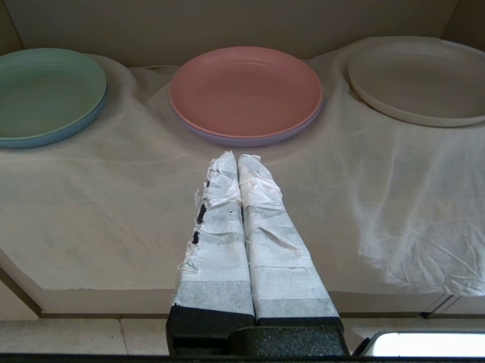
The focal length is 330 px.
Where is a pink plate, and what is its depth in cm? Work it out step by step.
Position in the image: (245, 91)
Opposite edges: (169, 96), (322, 96)
Span in pixels = 322 − 169 = 153 px
Actual span ≈ 19.7 cm
Depth = focal length × actual span / span in pixels = 330 × 19.7 / 153 = 42.5 cm
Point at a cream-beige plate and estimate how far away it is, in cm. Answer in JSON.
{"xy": [431, 82], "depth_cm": 46.4}
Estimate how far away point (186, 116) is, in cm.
41.2
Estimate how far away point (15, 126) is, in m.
0.43
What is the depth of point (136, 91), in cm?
49.1
